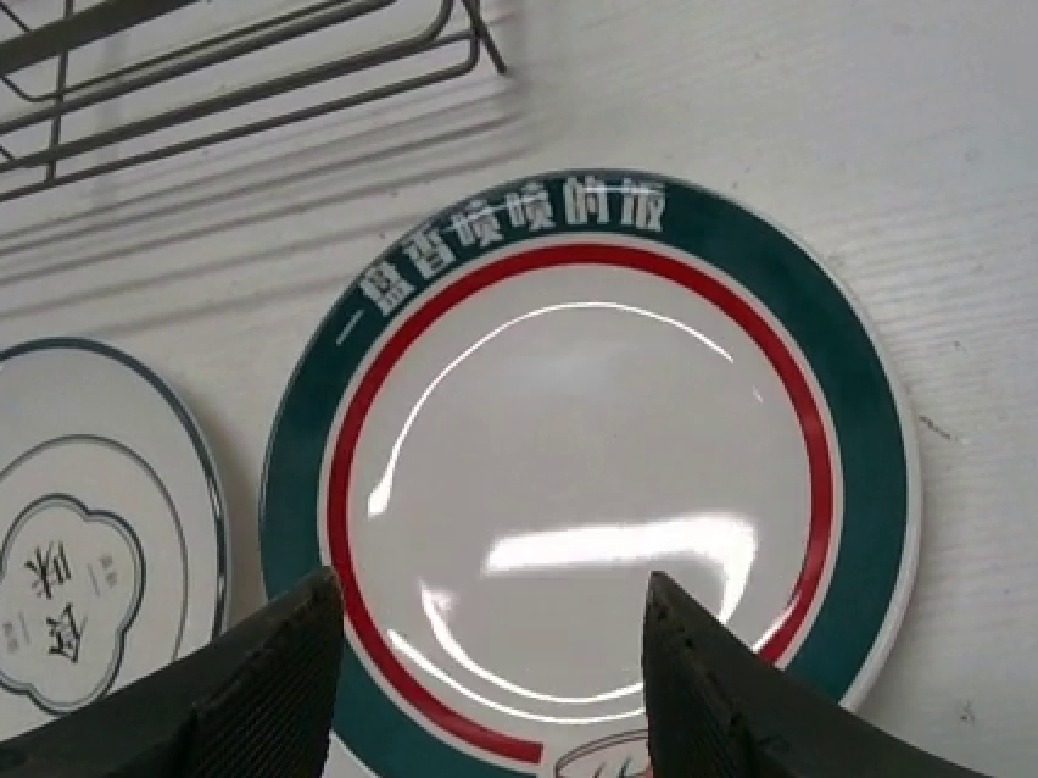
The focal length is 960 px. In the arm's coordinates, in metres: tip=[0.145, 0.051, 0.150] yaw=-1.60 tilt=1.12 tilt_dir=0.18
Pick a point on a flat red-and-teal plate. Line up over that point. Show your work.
Flat red-and-teal plate: at (593, 449)
Where the gripper would land: (701, 632)
Offset right in the image ~ -0.031 m
Offset up in the image ~ 0.056 m
Image right, in the arm's axes = (cos(yaw), sin(yaw)) = (cos(-1.60), sin(-1.60)) = (-0.029, -1.000)
Image up, in the arm's axes = (-sin(yaw), cos(yaw)) = (1.000, -0.029)
Move = offset right * image right + offset up * image up = -0.031 * (-0.029, -1.000) + 0.056 * (1.000, -0.029) = (0.057, 0.029) m
New position = tip + move = (0.145, 0.051) + (0.057, 0.029) = (0.202, 0.080) m
Length of the move = sqrt(0.057**2 + 0.029**2) = 0.064 m
Lined up to begin with (within 0.02 m)? 0.064 >= 0.02, so no
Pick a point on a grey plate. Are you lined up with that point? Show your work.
Grey plate: at (18, 549)
Where the gripper would land: (701, 632)
Offset right in the image ~ -0.279 m
Offset up in the image ~ 0.034 m
Image right, in the arm's axes = (cos(yaw), sin(yaw)) = (cos(-1.60), sin(-1.60)) = (-0.029, -1.000)
Image up, in the arm's axes = (-sin(yaw), cos(yaw)) = (1.000, -0.029)
Move = offset right * image right + offset up * image up = -0.279 * (-0.029, -1.000) + 0.034 * (1.000, -0.029) = (0.042, 0.278) m
New position = tip + move = (0.145, 0.051) + (0.042, 0.278) = (0.187, 0.329) m
Length of the move = sqrt(0.042**2 + 0.278**2) = 0.281 m
Lined up (within 0.02 m)? 0.281 >= 0.02, so no
